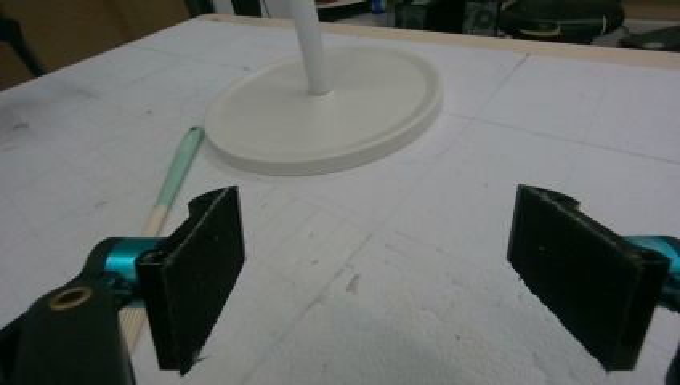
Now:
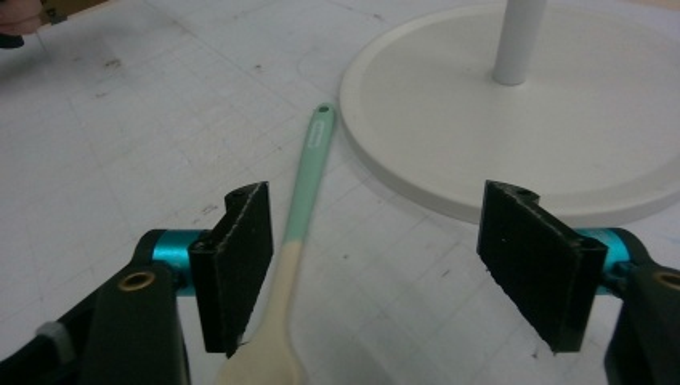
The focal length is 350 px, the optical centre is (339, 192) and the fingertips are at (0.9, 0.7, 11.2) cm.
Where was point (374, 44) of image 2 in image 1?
[235, 83]
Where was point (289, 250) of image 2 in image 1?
[156, 212]
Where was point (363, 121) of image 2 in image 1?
[218, 129]
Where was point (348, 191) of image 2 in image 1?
[206, 175]
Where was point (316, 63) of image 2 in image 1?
[195, 103]
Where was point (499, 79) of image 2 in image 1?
[313, 92]
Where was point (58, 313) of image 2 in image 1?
out of view
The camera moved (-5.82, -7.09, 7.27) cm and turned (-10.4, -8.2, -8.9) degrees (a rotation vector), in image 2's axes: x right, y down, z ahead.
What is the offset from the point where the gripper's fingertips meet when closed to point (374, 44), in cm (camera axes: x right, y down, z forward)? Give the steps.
In image 1: (235, 83)
Lens distortion: small
Without the rotation = (235, 83) rotated by (10.4, 8.2, 8.9) degrees = (305, 1)
Shift in x = 305 − 374 = -69 px
Pixels from centre = 305 − 339 = -34 px
Depth = (focal length × move right − pixels from centre × move ahead) ÷ shift = (350 × (-5.82) − (-34) × 7.27) ÷ (-69) = (-2037 − (-247.18)) ÷ (-69) = -1789.82 ÷ (-69) = 25.9 cm
Right of the camera = (x − centre x) × depth ÷ focal length = (374 − 339) × 25.9 ÷ 350 = 2.6 cm
Down from the camera = (y − centre y) × depth ÷ focal length = (44 − 192) × 25.9 ÷ 350 = -11.0 cm
From the fingertips = (right, down, depth) − fingertips = (2.6, -11.0, 25.9) − (0.9, 0.7, 11.2) = (1.7, -11.7, 14.7) cm
Between the fingers? no
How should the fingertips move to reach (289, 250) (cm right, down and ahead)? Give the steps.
In image 1: (156, 212)
Lens distortion: small
Without the rotation = (156, 212) rotated by (10.4, 8.2, 8.9) degrees = (218, 126)
Shift in y = 126 − 250 = -124 px
Pixels from centre = 126 − 192 = -66 px
Depth = (focal length × move down − pixels from centre × move ahead) ÷ shift = (350 × (-7.09) − (-66) × 7.27) ÷ (-124) = (-2481.5 − (-479.82)) ÷ (-124) = -2001.68 ÷ (-124) = 16.1 cm
Right of the camera = (x − centre x) × depth ÷ focal length = (289 − 339) × 16.1 ÷ 350 = -2.3 cm
Down from the camera = (y − centre y) × depth ÷ focal length = (250 − 192) × 16.1 ÷ 350 = 2.7 cm
From the fingertips = (right, down, depth) − fingertips = (-2.3, 2.7, 16.1) − (0.9, 0.7, 11.2) = (-3.2, 2.0, 4.9) cm
Between the fingers? no
